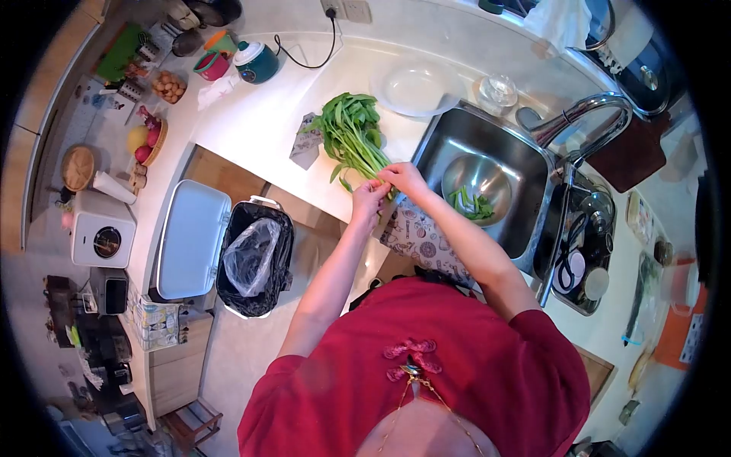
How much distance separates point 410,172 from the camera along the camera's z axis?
16.95 inches

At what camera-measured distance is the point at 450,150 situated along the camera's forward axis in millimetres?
739

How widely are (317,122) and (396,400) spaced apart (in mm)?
612

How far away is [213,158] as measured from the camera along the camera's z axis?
0.936 m

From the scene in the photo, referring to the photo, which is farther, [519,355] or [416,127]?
[416,127]

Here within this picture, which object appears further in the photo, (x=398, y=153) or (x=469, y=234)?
(x=398, y=153)

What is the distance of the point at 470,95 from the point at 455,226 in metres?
0.471

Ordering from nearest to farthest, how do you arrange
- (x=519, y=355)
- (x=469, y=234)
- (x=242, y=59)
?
(x=519, y=355) → (x=469, y=234) → (x=242, y=59)

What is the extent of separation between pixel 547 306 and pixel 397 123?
2.023ft

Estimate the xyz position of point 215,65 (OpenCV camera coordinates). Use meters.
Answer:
(-0.640, -0.738, 0.710)

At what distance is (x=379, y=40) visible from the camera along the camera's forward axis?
59.5cm

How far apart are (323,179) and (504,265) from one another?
0.478 m

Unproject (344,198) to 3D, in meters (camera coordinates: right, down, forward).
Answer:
(-0.035, -0.081, 0.603)

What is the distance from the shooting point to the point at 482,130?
69.6cm

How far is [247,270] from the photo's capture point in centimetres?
85.1

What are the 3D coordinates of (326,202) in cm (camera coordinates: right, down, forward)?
(-8.3, -7.2, 60.5)

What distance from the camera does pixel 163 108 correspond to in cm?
83.4

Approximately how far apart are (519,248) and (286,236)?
0.681 metres

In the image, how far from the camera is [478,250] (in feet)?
1.152

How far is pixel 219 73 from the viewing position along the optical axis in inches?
29.60

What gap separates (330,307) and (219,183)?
1.023 metres

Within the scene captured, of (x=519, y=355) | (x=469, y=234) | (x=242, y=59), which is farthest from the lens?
(x=242, y=59)
